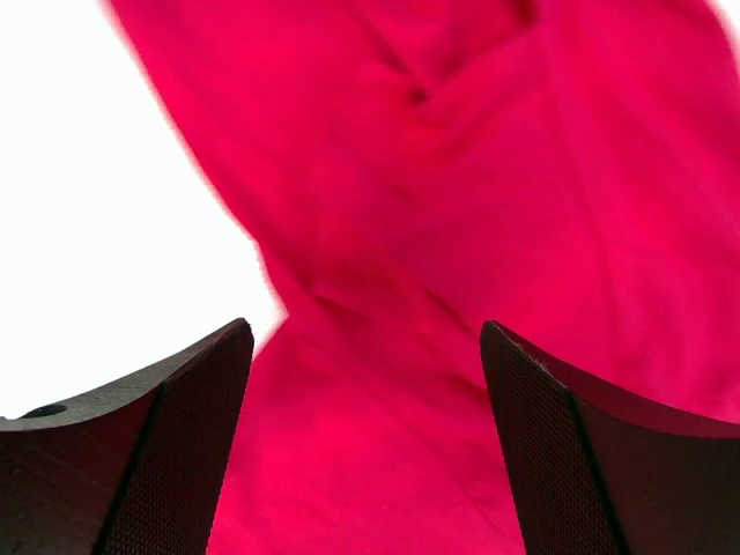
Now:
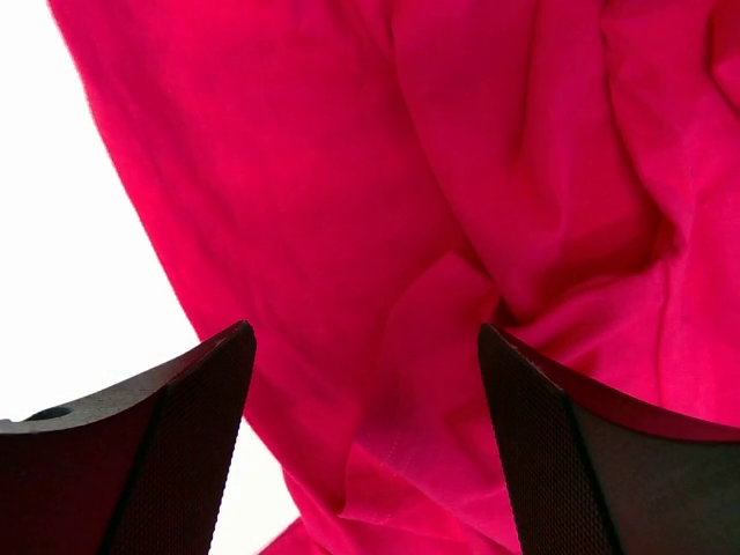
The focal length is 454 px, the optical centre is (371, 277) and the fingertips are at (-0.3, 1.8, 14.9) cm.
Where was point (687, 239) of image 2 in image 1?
[545, 10]
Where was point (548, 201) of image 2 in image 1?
out of view
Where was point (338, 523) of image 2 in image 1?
[310, 298]
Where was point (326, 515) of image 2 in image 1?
[301, 293]
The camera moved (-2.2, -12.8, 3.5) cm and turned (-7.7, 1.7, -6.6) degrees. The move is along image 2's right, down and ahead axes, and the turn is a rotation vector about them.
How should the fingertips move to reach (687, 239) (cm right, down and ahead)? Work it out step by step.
Same point in image 1: (545, 10)
Lens distortion: small
Without the rotation = (545, 10) rotated by (7.7, -1.7, 6.6) degrees = (580, -52)
Parallax in y = -52 - 239 = -291 px
Pixels from centre = -52 - 277 = -329 px
Depth = (focal length × move down - pixels from centre × move ahead) / parallax = (454 × (-12.8) - (-329) × 3.5) / (-291) = (-5811.2 - (-1151.5)) / (-291) = -4659.7 / (-291) = 16.0 cm
Right of the camera ≈ 11.3 cm
Down from the camera ≈ -1.3 cm
Offset = (right, down, depth) - fingertips = (11.3, -1.3, 16.0) - (-0.3, 1.8, 14.9) = (11.6, -3.1, 1.1) cm
Between the fingers? no
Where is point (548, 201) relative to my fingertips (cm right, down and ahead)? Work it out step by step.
Same point in image 1: out of view, so can't triangulate
Depth ≈ 16.0 cm
Right of the camera = (x - centre x) × depth / focal length = (548 - 371) × 16.0 / 454 = 6.2 cm
Down from the camera = (y - centre y) × depth / focal length = (201 - 277) × 16.0 / 454 = -2.7 cm
Offset = (right, down, depth) - fingertips = (6.2, -2.7, 16.0) - (-0.3, 1.8, 14.9) = (6.5, -4.5, 1.1) cm
Between the fingers? no
